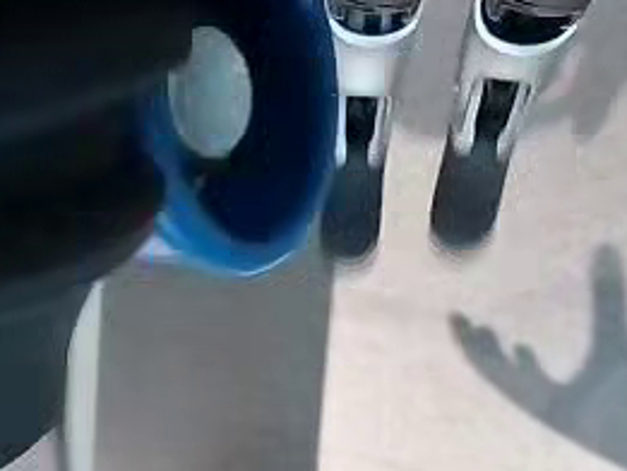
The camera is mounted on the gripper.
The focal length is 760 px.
### How far is the spot at (x=275, y=397) from where the picture was taken (inches)?
Roughly 25.2 inches.

### Now determine: the spot at (x=450, y=191) or the spot at (x=452, y=364), which is farther from the camera?
I think the spot at (x=452, y=364).

### Of the spot at (x=613, y=397) and the spot at (x=138, y=154), which one is farther from the camera?
My answer is the spot at (x=613, y=397).

